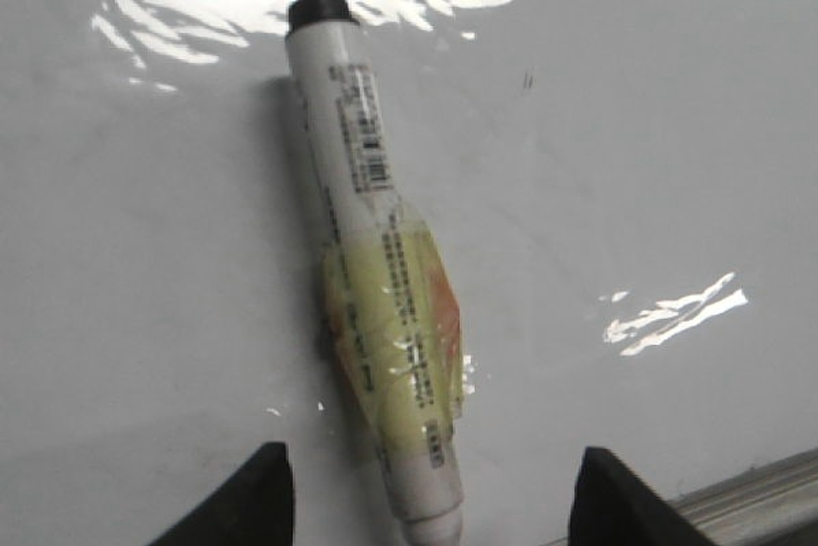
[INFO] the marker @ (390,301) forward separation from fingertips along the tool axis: 3 cm
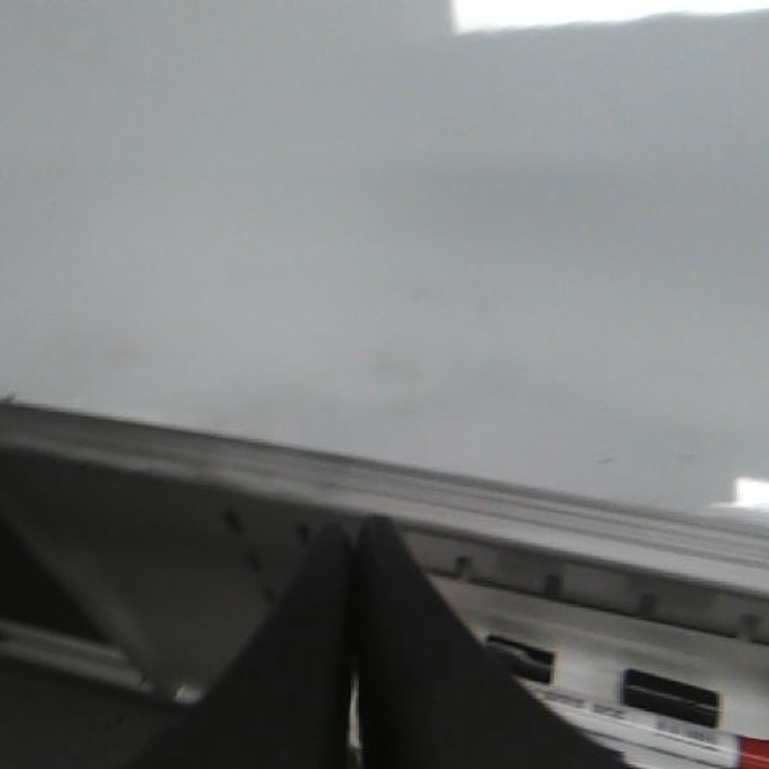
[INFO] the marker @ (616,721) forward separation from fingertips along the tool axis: 17 cm
